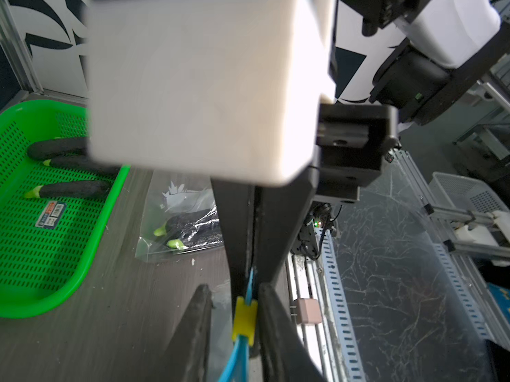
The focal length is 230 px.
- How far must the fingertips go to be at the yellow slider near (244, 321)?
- 0.9 centimetres.
